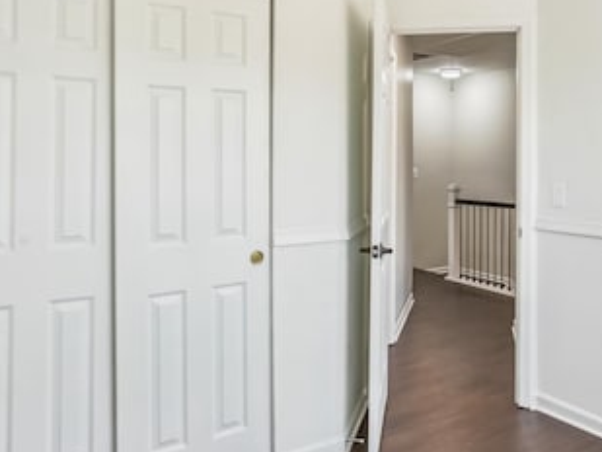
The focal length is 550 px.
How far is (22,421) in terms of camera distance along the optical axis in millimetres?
2041

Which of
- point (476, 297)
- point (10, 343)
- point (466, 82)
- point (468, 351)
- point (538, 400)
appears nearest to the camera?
point (10, 343)

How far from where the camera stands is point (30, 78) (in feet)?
6.53

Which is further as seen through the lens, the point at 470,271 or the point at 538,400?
the point at 470,271

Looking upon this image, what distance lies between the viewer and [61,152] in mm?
2048

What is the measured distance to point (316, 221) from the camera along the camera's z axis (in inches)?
94.9

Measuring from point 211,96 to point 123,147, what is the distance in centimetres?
38

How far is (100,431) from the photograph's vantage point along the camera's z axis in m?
2.14

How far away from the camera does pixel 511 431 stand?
2.59 m

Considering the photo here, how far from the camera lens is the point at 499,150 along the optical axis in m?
6.07

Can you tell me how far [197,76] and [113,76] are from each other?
29 cm

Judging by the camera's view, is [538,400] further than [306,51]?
Yes

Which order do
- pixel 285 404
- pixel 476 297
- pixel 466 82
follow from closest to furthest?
pixel 285 404 < pixel 476 297 < pixel 466 82

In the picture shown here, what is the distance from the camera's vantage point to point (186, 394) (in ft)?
7.35

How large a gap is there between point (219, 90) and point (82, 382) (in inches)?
46.5

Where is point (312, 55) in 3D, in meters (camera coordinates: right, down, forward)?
(0.06, -0.73, 2.35)

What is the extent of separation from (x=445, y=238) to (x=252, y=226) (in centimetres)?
489

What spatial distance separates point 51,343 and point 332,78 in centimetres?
147

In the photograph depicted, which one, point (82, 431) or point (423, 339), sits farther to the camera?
point (423, 339)

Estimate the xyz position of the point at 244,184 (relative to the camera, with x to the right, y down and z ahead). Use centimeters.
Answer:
(-21, -17, 229)

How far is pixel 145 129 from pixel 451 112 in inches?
211

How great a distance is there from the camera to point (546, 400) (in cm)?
277

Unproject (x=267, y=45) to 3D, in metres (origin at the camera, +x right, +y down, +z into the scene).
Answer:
(-0.12, -0.74, 2.29)
